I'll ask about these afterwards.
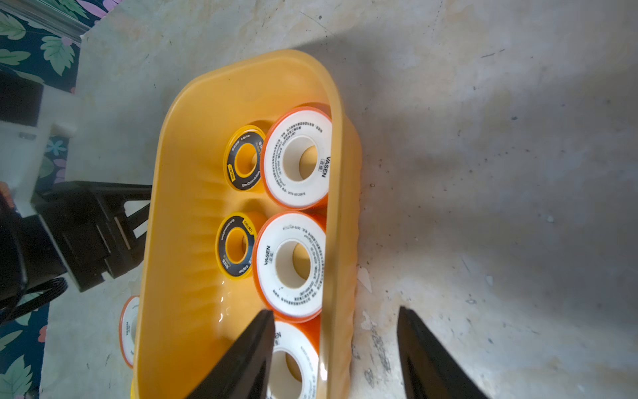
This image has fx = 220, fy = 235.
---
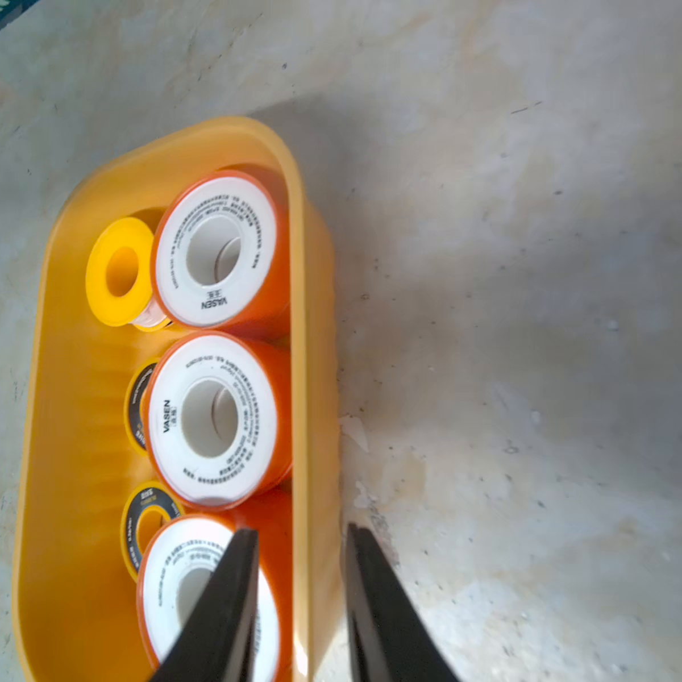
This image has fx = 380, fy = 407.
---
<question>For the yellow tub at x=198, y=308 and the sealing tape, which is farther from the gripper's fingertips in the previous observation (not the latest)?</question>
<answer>yellow tub</answer>
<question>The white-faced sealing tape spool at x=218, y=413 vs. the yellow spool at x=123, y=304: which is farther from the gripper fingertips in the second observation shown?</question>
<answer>yellow spool</answer>
